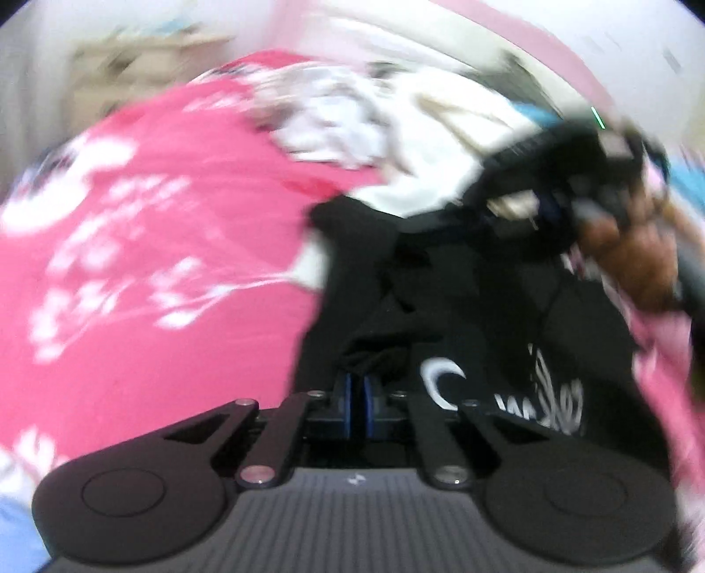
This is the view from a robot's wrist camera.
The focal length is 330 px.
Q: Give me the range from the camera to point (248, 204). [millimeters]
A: 278
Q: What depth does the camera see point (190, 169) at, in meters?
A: 0.284
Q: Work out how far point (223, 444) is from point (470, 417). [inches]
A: 2.5
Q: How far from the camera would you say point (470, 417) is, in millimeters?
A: 82
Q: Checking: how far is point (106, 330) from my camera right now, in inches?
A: 6.0
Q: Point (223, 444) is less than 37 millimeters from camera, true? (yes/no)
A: no
